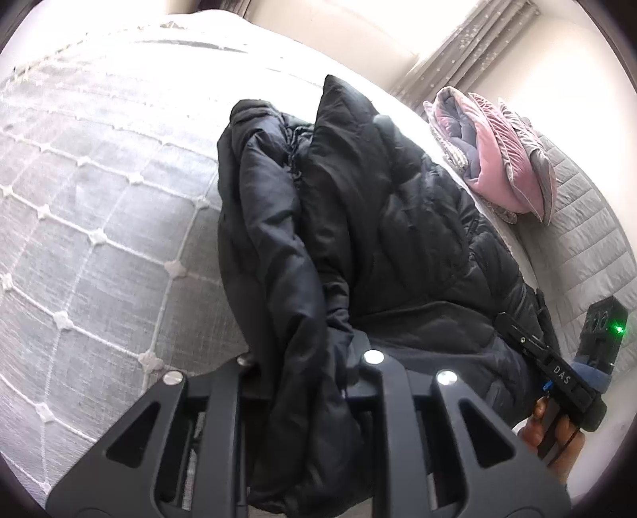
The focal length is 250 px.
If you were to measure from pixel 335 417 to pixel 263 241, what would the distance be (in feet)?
0.24

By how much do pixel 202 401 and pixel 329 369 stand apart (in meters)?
0.04

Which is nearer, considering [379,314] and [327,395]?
[327,395]

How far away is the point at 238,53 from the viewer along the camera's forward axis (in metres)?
0.50

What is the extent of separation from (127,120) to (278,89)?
0.34 m

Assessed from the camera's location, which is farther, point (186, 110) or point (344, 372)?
point (186, 110)

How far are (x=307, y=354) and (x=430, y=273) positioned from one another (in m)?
0.14

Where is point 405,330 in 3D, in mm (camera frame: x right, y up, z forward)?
(73, -60, 172)

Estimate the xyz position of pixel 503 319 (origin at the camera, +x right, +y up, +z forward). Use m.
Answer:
(0.187, -0.065, 0.179)

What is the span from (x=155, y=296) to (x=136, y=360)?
47mm

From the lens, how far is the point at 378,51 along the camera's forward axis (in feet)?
5.90

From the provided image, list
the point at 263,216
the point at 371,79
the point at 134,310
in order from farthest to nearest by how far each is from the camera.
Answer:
the point at 371,79, the point at 134,310, the point at 263,216

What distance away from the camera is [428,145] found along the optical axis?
89.1 cm

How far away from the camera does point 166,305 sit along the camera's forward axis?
14.7cm

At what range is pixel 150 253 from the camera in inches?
6.24

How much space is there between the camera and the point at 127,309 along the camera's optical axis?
0.426 ft

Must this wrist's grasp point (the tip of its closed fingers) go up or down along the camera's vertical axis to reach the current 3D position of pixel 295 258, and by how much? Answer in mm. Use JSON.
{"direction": "up", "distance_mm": 33}

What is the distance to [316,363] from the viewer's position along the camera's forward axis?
0.08 metres

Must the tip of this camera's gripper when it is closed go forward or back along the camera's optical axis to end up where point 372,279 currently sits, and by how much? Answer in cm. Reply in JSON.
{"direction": "forward", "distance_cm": 3.9}

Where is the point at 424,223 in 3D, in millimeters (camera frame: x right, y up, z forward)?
(89, 22, 176)

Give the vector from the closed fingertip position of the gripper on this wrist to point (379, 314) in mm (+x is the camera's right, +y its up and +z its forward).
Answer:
(51, -11, 44)

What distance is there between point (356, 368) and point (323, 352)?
0.01 meters

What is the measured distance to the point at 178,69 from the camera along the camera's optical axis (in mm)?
320

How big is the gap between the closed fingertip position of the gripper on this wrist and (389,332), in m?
0.08

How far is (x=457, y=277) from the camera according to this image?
0.18 meters

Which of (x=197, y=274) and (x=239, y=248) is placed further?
(x=197, y=274)

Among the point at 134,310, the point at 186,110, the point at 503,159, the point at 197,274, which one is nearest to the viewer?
the point at 134,310
